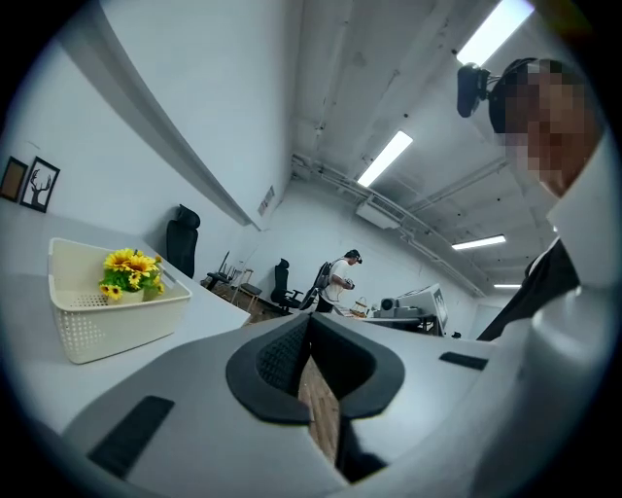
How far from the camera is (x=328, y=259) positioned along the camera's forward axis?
3.158m

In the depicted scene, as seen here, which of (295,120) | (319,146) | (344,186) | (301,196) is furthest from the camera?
(301,196)

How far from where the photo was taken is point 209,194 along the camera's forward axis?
1235 mm

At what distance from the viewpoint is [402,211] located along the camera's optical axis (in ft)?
8.572

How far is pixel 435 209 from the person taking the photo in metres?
2.481

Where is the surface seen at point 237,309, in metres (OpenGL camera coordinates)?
(-0.368, -0.334, -0.669)

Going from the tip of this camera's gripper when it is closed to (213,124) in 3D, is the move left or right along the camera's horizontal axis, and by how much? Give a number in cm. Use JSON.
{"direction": "left", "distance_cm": 65.3}

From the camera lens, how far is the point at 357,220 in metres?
3.359

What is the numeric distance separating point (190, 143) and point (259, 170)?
1138mm

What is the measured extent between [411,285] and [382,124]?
3.655 meters

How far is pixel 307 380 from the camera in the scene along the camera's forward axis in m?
1.196

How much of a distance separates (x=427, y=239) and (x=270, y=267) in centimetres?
399.2

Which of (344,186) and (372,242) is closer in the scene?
(344,186)

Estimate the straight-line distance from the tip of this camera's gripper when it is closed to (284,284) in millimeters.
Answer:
2799

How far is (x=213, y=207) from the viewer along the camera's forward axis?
1398 mm

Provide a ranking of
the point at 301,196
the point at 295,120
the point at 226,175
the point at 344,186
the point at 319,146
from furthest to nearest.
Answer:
1. the point at 301,196
2. the point at 344,186
3. the point at 319,146
4. the point at 295,120
5. the point at 226,175

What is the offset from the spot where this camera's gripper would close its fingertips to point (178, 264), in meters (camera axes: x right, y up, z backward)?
(-1.045, -0.102, -0.815)

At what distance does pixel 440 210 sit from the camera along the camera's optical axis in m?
2.426

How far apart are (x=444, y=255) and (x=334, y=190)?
11.923 feet

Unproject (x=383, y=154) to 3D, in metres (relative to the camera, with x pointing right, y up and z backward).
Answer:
(0.890, 1.092, -1.497)

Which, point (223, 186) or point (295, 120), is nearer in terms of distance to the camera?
point (223, 186)

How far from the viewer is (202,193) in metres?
1.141

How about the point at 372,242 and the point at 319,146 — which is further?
the point at 372,242

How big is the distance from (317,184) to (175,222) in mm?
3054

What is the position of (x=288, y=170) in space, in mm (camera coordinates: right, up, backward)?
(-442, 1522, -2818)

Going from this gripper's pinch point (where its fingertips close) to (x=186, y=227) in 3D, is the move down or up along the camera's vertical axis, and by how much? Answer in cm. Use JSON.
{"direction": "up", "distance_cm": 19.8}

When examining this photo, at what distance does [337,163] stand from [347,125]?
0.854 meters
